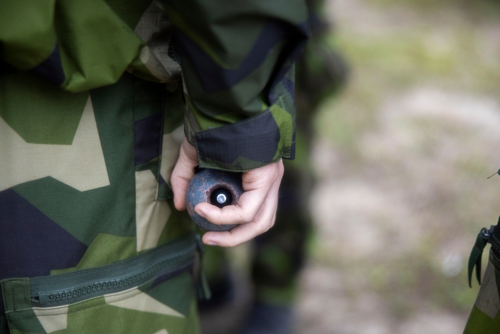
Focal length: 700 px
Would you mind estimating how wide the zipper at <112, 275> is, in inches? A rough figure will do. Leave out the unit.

1

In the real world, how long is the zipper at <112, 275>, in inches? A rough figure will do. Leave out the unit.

7

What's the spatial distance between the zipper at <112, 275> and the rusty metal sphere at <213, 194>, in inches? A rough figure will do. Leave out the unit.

5

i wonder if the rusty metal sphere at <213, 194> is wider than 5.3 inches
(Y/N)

N

